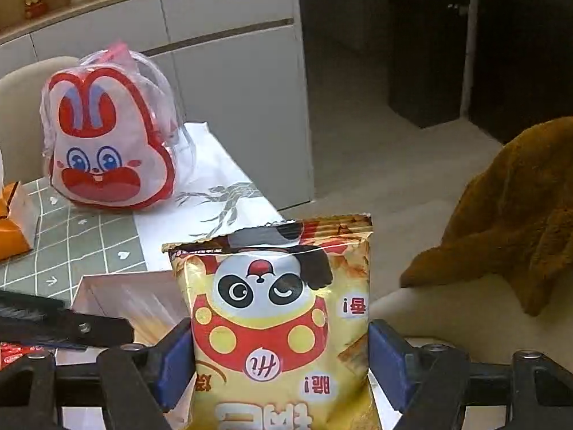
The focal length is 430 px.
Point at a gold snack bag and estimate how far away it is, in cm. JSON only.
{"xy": [280, 332], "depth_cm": 11.1}
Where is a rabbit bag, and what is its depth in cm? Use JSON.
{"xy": [111, 137], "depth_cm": 49.9}
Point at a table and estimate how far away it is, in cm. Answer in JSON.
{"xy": [94, 249], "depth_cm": 51.6}
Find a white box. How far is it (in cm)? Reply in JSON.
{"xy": [117, 297], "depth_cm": 40.2}
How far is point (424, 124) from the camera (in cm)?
227.4
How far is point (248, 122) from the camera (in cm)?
151.1
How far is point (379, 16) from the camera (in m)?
2.695
